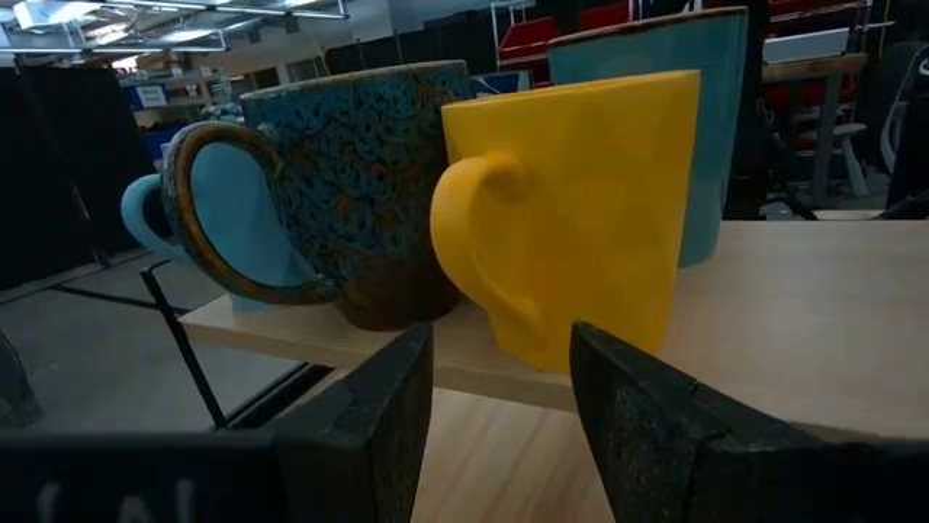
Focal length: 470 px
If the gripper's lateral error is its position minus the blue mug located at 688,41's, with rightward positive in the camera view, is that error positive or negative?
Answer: Negative.
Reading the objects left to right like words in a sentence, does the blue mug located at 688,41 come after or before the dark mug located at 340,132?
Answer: After.
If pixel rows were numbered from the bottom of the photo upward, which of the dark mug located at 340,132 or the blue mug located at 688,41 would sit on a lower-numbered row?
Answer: The dark mug.
